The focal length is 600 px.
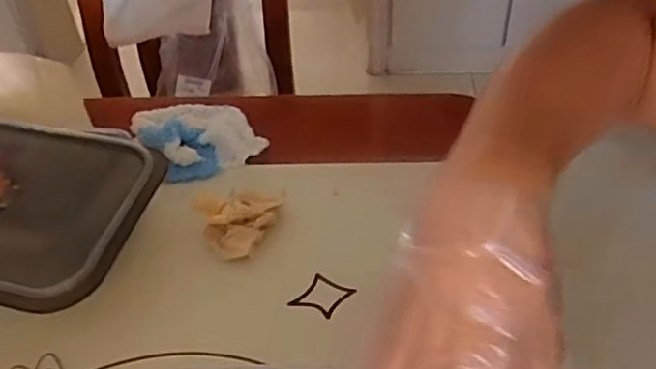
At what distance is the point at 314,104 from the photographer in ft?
2.059

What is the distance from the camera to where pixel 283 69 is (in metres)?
1.173

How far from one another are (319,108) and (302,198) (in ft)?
0.430

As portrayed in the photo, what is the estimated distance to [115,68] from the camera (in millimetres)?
1187

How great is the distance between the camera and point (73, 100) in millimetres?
592

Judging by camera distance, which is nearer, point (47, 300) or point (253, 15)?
point (47, 300)

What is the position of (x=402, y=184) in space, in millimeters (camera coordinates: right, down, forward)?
(66, 0, 532)

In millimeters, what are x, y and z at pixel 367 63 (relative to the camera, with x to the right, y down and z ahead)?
(139, -432, 2117)

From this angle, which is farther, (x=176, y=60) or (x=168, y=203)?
(x=176, y=60)

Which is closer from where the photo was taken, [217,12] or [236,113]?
[236,113]

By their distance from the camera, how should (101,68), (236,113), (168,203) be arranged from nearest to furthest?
(168,203)
(236,113)
(101,68)

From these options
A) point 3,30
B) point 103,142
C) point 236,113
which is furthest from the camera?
point 3,30

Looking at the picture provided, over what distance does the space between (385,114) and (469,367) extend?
439mm

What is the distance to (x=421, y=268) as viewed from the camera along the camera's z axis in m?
0.233

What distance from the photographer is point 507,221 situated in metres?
0.216

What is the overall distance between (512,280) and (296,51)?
1.888 meters

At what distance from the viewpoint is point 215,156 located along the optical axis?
568mm

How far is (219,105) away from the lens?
627 millimetres

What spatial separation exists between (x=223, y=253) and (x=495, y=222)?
0.970 ft

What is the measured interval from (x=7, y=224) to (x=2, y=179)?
40 millimetres

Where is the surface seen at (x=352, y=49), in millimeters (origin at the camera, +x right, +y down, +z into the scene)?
(87, -477, 2104)

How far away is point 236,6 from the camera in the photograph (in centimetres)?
107.0

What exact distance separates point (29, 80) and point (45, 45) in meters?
1.921
